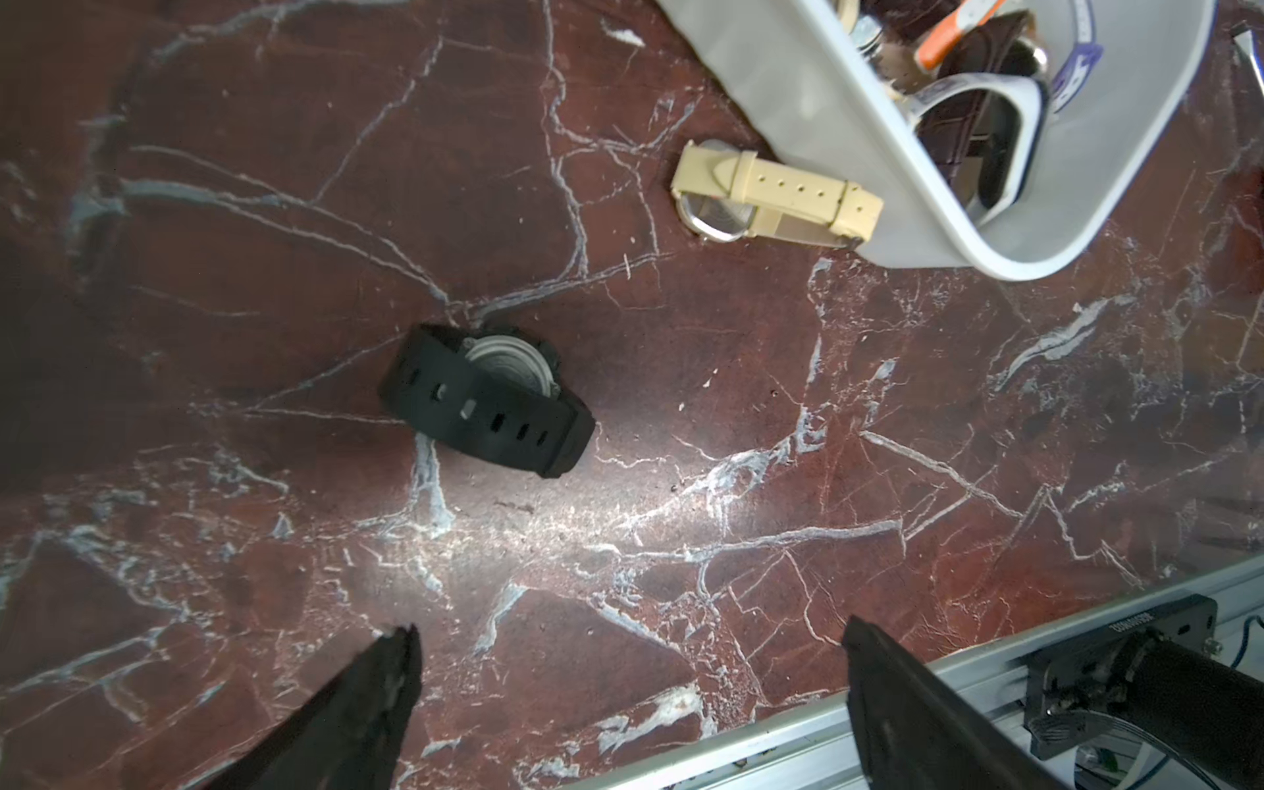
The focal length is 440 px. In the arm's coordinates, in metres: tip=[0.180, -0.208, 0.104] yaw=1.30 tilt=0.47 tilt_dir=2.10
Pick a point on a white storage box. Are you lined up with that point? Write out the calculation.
White storage box: at (787, 89)
Where the gripper would land: (554, 492)
Offset right in the image ≈ 0.075 m
Offset up in the image ≈ 0.139 m
Image right, in the arm's axes = (cos(yaw), sin(yaw)) = (cos(1.30), sin(1.30)) = (0.267, 0.964)
Image up, in the arm's axes = (-sin(yaw), cos(yaw)) = (-0.964, 0.267)
Move = offset right · image right + offset up · image up = 0.075 · (0.267, 0.964) + 0.139 · (-0.964, 0.267) = (-0.114, 0.109) m
Target = tip + move = (0.180, -0.208) + (-0.114, 0.109) = (0.066, -0.099) m
Length of the move = √((-0.114)² + 0.109²) = 0.158 m
Lined up (within 0.02 m)? 0.158 ≥ 0.02, so no
